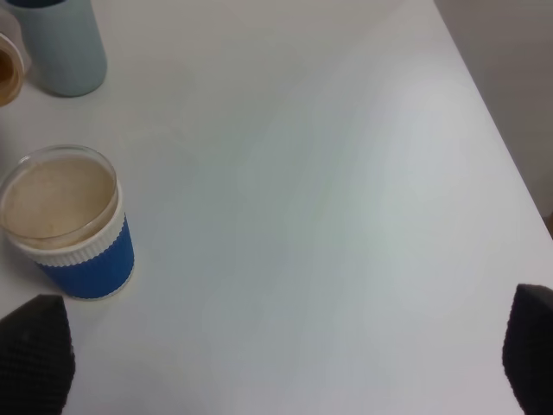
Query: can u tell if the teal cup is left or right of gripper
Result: left
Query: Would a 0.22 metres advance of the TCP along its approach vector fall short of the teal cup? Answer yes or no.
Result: yes
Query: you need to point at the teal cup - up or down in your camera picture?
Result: up
